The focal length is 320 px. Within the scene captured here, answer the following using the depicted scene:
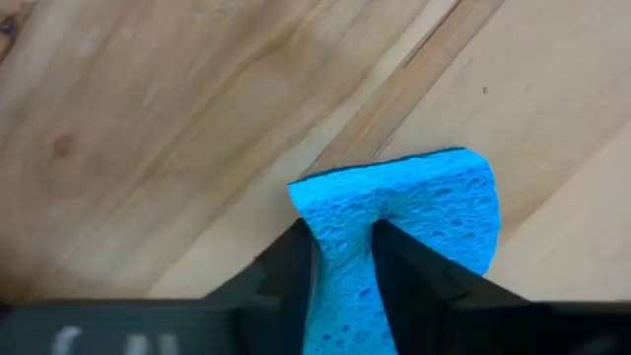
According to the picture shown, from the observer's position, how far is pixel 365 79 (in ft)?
0.323

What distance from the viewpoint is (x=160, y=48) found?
0.281ft

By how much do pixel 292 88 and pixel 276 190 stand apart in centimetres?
3.4

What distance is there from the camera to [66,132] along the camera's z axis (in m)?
0.089

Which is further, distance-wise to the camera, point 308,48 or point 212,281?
point 212,281

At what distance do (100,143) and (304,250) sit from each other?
6.7cm

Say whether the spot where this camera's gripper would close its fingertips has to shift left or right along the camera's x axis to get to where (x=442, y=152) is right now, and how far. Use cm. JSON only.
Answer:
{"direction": "right", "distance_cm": 3.1}

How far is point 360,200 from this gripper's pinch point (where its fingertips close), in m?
0.020

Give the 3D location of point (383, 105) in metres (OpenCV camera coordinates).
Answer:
(0.021, -0.024, 0.102)

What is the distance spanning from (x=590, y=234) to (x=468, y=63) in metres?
0.104

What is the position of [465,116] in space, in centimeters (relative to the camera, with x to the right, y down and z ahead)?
(5.1, -2.2, 10.9)

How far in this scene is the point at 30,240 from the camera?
0.326ft

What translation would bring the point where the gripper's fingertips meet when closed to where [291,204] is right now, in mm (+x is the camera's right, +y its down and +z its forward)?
(-19, -11, 1)

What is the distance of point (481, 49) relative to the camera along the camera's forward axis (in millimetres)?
101

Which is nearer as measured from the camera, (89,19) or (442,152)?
(89,19)

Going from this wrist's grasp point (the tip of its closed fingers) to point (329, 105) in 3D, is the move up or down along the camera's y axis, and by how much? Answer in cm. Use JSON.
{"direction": "up", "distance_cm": 4.3}

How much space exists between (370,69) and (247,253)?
0.247 feet

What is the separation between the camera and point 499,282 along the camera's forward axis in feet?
0.471

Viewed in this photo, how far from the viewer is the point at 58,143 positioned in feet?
0.296

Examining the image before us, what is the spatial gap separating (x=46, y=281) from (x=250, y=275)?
0.087 metres

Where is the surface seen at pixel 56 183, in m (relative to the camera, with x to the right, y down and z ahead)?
(-0.078, 0.001, 0.094)

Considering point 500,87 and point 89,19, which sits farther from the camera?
point 500,87

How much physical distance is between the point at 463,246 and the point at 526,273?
59 millimetres

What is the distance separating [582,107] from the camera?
4.55 inches

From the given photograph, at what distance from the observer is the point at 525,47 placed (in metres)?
0.103
